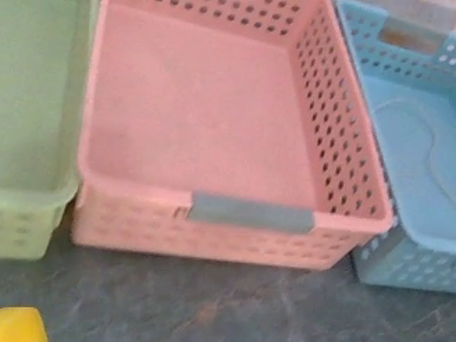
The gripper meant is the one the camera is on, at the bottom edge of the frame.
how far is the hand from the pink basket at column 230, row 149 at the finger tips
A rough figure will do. I'd put it at 38 cm.
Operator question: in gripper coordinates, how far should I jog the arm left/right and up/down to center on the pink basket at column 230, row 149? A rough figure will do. Move 7 cm to the left and 15 cm down.
